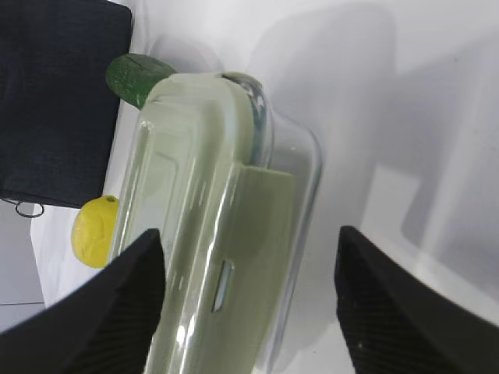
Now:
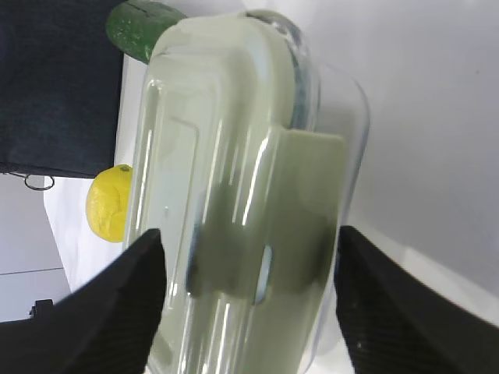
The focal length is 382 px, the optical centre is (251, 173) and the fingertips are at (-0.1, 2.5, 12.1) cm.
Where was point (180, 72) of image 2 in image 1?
[167, 116]
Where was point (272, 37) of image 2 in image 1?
[238, 94]
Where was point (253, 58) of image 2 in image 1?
[223, 108]
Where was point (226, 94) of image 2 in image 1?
[200, 136]
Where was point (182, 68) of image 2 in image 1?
[169, 113]
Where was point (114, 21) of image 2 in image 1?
[113, 71]
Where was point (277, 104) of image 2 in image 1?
[239, 145]
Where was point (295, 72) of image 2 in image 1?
[254, 121]
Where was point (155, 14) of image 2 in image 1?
[148, 68]
